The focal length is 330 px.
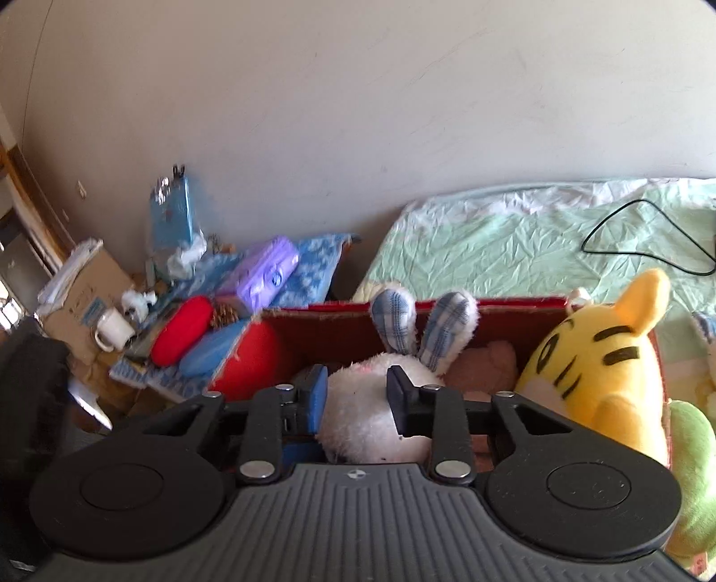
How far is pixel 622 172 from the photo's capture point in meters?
0.397

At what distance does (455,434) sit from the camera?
0.227 feet

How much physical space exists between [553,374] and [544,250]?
31.2cm

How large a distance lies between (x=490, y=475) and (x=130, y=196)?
4.312 ft

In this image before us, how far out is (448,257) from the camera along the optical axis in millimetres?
445

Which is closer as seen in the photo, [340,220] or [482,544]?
[482,544]

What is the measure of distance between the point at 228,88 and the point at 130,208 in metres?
0.759

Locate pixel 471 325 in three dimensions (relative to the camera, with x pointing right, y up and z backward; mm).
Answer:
(63, -19, -179)

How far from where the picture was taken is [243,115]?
0.613 meters

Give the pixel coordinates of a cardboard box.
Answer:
(90, 287)

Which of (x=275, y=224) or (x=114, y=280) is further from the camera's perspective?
(x=114, y=280)

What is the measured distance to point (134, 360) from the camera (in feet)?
2.014

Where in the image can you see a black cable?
(645,237)

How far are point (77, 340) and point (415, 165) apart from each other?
3.616 ft

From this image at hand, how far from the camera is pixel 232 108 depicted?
60.7cm

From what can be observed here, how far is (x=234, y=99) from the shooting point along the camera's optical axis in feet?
1.939

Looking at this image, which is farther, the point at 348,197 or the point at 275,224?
the point at 275,224

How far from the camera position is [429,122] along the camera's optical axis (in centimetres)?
50.0

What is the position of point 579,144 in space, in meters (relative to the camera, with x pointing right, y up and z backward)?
(0.353, 0.234, -0.409)
